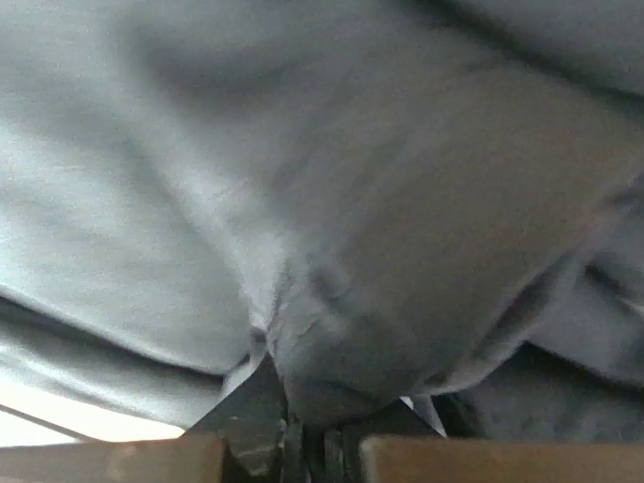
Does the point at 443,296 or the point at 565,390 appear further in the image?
the point at 565,390

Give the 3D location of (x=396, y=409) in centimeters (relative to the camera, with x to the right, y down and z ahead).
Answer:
(1.1, 2.5, 9.0)

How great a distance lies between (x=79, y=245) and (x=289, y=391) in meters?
0.081

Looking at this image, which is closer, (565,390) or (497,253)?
(497,253)

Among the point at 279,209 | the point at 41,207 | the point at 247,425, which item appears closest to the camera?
the point at 247,425

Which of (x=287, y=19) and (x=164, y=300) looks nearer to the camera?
(x=287, y=19)

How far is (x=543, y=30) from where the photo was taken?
0.079 m

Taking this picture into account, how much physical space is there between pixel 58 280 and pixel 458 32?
129mm

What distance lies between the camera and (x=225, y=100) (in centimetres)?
10.0

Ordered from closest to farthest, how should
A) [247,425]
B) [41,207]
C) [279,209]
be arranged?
[247,425] < [279,209] < [41,207]

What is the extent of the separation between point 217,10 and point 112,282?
95 millimetres

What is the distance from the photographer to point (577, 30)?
78 mm

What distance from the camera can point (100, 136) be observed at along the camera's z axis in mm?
122

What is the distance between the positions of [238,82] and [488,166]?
41 millimetres

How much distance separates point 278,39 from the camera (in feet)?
0.295

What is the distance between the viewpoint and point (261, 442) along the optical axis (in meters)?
0.077

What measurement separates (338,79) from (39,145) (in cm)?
7.2

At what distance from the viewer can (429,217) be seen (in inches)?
3.68

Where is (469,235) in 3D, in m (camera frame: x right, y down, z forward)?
(0.023, -0.001, 0.093)

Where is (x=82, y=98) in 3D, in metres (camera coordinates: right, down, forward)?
(-0.045, -0.027, 0.114)

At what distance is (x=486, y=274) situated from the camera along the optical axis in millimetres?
93

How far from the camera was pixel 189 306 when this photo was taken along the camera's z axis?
0.540 ft

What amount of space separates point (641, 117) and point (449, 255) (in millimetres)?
34
